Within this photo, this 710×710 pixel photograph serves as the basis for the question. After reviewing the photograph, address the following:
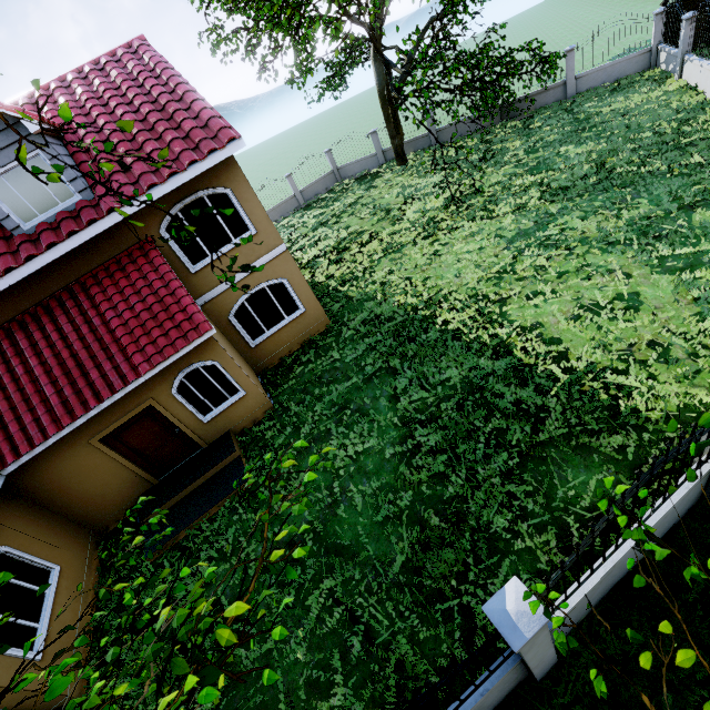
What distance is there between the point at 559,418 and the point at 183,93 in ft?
40.2

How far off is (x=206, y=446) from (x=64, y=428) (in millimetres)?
3350

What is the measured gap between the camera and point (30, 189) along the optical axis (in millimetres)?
7953

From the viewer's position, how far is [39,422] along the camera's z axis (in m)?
8.14

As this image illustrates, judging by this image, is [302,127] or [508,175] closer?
[508,175]

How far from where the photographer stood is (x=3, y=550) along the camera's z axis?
292 inches

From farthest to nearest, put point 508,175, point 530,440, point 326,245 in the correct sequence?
point 326,245, point 508,175, point 530,440

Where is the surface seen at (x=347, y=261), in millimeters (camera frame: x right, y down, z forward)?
(-334, -4341, 16438)

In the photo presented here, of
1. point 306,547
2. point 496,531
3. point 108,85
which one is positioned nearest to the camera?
point 306,547

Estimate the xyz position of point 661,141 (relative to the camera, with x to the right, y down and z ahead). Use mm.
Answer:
(10916, -7599, 12633)

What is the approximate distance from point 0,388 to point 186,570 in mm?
9048

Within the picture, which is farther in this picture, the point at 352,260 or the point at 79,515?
the point at 352,260

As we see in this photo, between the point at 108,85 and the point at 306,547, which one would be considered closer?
the point at 306,547

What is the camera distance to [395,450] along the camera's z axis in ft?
26.9

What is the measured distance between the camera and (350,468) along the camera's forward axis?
831 cm

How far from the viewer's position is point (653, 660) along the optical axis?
4.48 m

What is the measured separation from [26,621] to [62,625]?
782mm

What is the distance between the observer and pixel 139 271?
911cm

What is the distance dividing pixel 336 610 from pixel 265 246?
934 cm

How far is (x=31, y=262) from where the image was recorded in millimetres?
7973

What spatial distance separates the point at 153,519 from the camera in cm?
414

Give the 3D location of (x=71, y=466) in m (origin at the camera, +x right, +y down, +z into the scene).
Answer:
(-7.03, 2.77, 8.80)

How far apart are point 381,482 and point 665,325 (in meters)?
7.11
